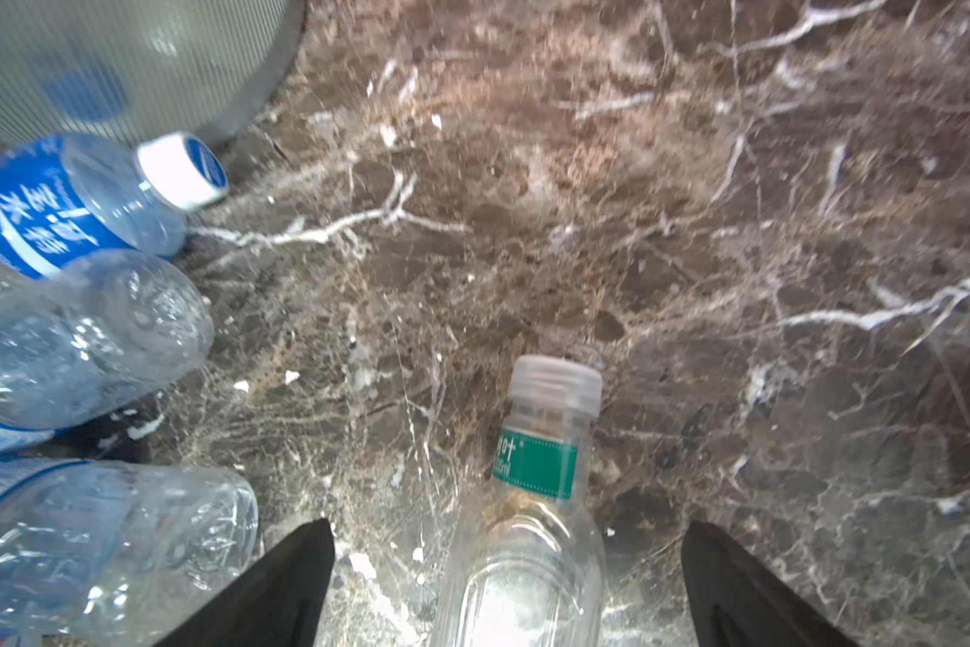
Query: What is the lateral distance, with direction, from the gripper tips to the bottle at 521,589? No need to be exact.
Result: Right 7 mm
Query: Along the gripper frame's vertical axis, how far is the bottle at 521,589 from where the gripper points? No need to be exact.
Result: Down 42 mm
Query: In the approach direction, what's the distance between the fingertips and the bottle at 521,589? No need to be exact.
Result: About 13 mm
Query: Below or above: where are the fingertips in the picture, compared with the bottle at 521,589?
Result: Above
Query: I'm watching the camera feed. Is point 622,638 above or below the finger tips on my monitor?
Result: Below
